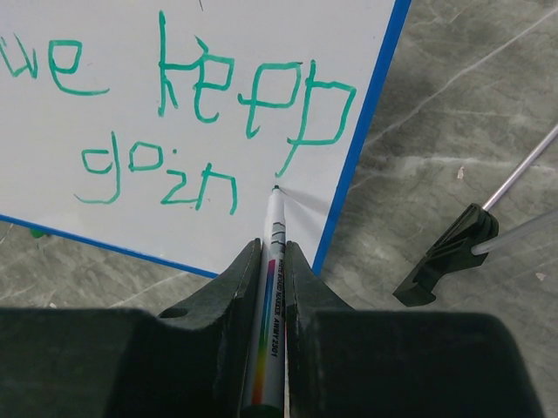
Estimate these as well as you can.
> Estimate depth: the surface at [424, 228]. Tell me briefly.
Estimated at 220 millimetres.
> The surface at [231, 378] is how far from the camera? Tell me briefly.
Estimated at 70 millimetres.
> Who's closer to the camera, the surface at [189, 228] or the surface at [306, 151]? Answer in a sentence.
Pretty sure it's the surface at [306, 151].
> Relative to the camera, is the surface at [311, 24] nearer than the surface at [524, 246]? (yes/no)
yes
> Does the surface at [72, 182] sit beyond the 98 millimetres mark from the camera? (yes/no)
yes
